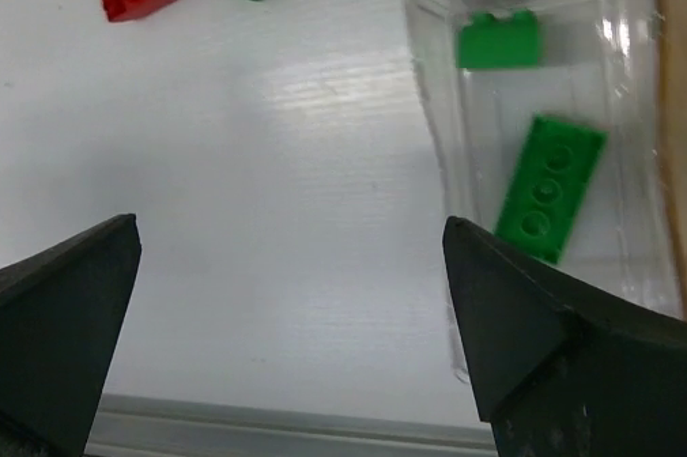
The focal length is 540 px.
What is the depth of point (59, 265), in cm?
10.5
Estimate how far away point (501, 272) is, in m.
0.10
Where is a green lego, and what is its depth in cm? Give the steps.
Pixel: (562, 151)
Edges: (515, 174), (581, 199)
Size in pixels = √((581 − 515)² + (199 − 174)²) = 71 px
Physical size ≈ 2.9 cm
Distance = focal length × physical size / size in pixels = 540 × 2.9 / 71 = 22.1 cm
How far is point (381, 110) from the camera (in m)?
0.28
